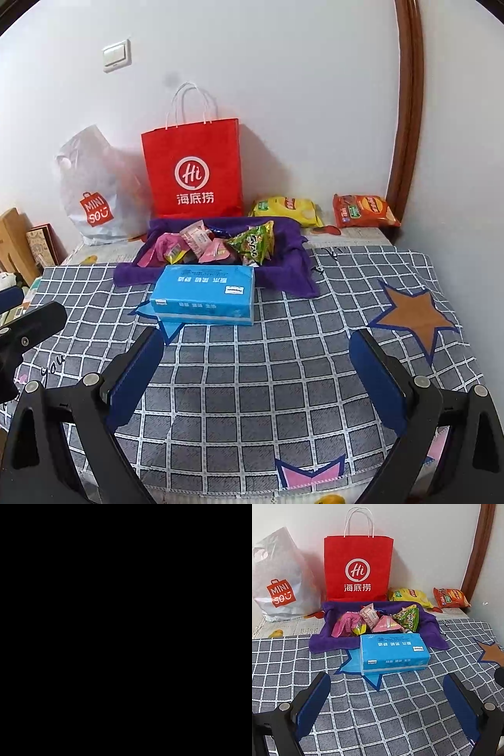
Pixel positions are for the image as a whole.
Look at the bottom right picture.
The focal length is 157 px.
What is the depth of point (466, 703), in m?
0.075
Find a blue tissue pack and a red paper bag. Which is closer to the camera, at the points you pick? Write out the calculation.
Blue tissue pack: pixel (393, 653), depth ~ 34.3 cm
Red paper bag: pixel (358, 567), depth ~ 49.3 cm
Comparison: 34.3 < 49.3
Closer to the camera: blue tissue pack
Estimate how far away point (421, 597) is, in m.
0.658
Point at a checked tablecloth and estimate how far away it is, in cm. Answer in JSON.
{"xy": [390, 722], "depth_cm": 26.2}
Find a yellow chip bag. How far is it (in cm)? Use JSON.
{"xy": [410, 596], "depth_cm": 63.8}
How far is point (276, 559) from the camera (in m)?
0.332
